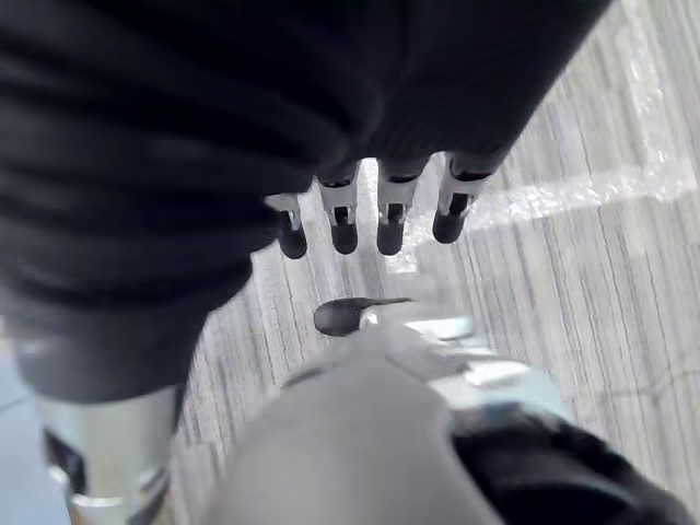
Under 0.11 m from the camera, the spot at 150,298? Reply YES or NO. YES
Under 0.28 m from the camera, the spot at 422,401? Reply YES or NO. YES
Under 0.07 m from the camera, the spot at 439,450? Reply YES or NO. NO
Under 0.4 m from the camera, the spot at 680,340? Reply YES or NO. NO
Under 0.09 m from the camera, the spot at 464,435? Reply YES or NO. NO
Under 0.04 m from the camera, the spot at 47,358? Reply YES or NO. NO
